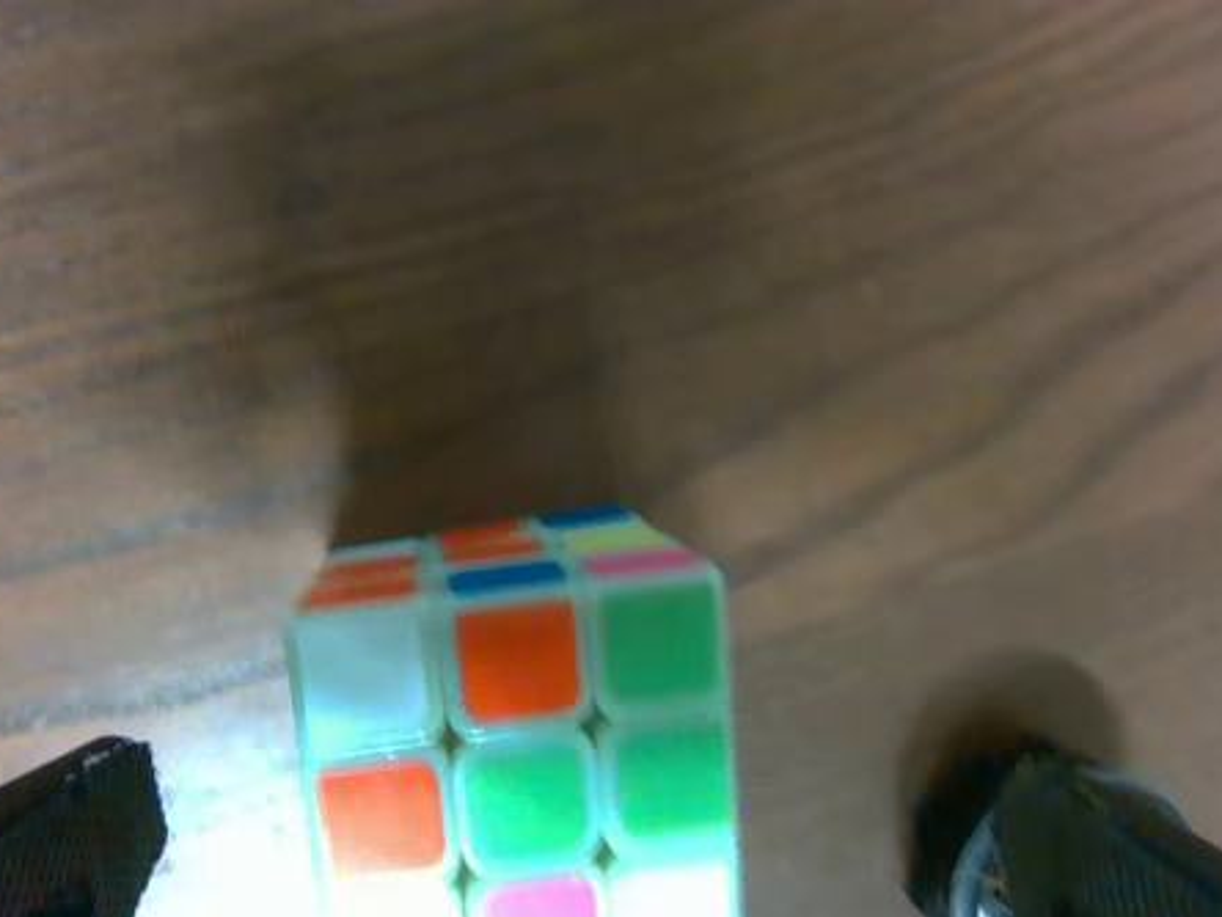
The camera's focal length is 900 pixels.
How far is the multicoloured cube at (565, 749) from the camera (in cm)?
11.4
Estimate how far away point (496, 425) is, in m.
0.166
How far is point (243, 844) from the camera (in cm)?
16.5
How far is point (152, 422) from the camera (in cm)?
15.7
